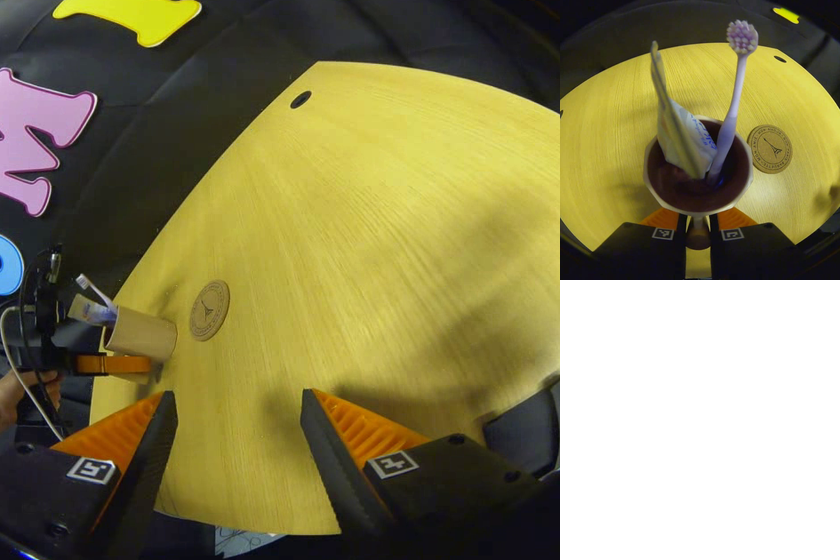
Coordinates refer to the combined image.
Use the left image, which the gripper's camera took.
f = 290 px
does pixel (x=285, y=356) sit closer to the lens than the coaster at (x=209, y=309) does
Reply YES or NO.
YES.
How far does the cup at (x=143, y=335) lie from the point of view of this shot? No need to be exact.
~35cm.
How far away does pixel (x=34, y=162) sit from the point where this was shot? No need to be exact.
~40cm.
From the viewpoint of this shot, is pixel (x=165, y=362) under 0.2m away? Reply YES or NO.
NO.
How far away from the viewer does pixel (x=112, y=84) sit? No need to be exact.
~36cm.
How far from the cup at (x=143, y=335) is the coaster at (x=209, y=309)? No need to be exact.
~10cm.
